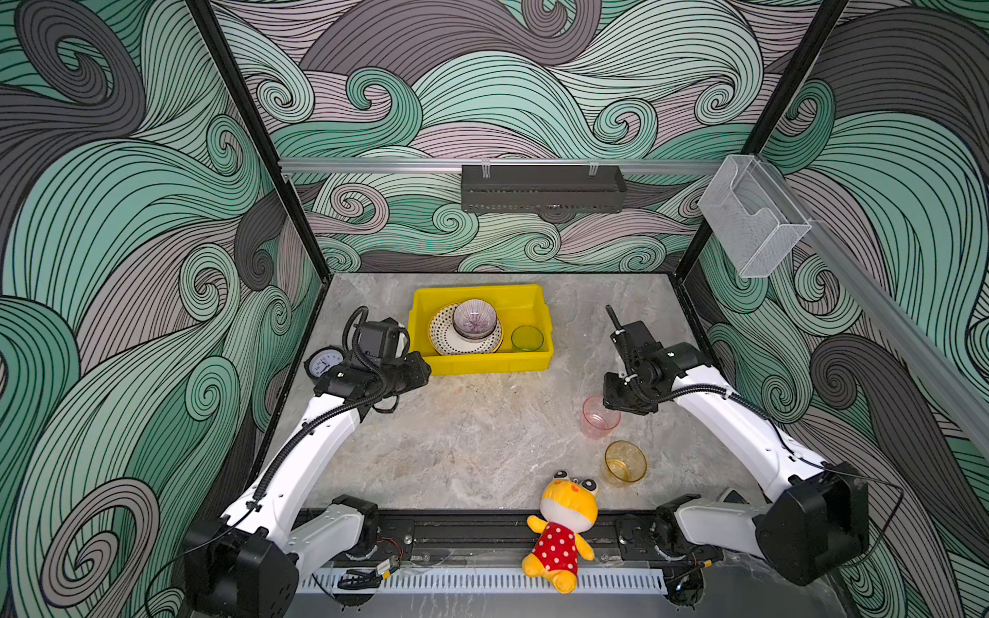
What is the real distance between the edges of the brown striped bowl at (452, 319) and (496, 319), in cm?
11.9
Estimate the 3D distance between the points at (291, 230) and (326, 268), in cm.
18.2
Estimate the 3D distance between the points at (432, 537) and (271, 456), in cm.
41.5
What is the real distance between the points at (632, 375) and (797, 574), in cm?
28.9
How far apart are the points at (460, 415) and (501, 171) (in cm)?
62.7
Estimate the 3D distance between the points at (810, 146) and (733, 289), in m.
0.376
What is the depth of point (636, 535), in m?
0.746
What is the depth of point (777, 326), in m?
0.880
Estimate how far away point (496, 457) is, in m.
0.859
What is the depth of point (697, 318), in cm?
118.3
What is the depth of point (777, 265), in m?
0.824
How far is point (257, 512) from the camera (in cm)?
40.6
